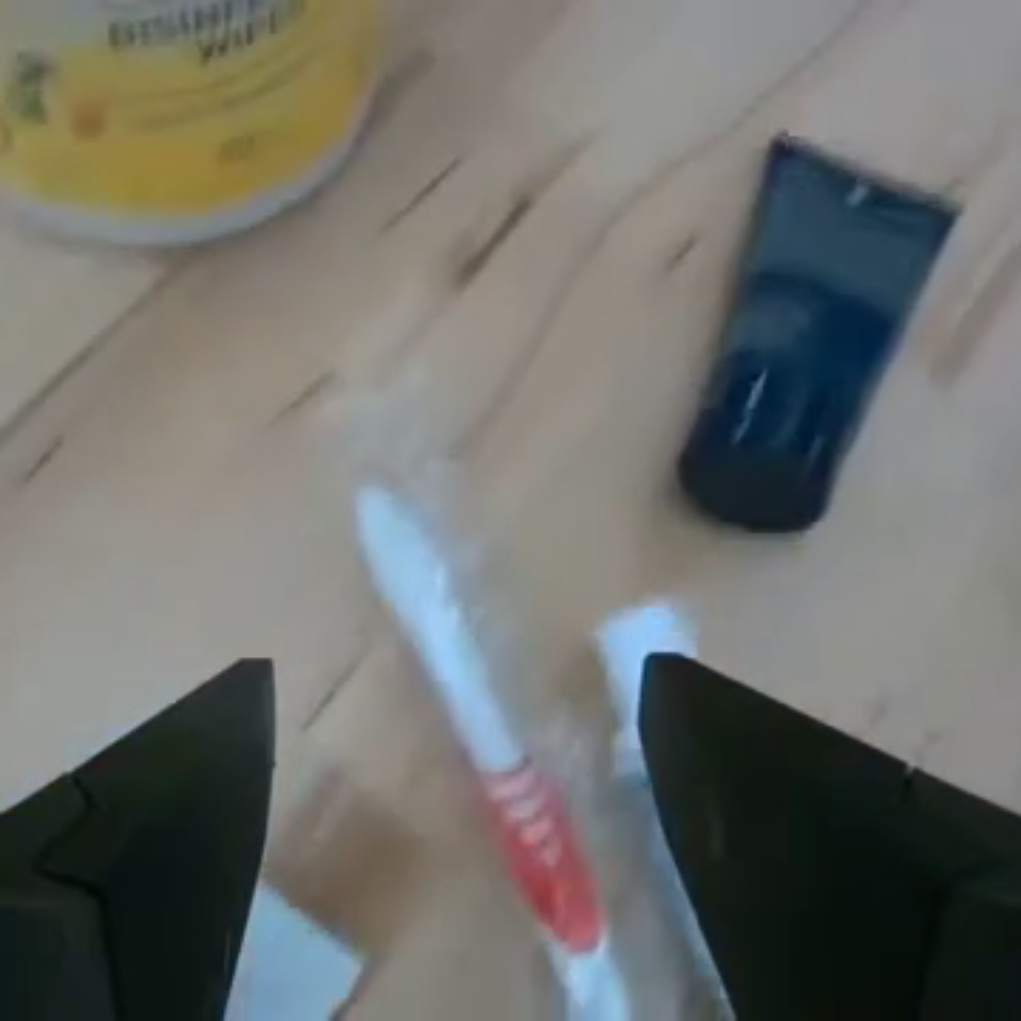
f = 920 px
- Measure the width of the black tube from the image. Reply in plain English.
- I'd put it at 31 mm.
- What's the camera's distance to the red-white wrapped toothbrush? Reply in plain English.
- Close to 178 mm.
